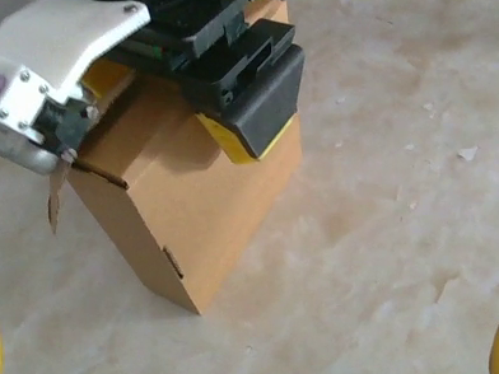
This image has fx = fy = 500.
Measured sideways from the fingers, the position of the box at (180, 210) is four centimetres left.
The distance from the camera to the box at (180, 210) is twenty-eight centimetres.
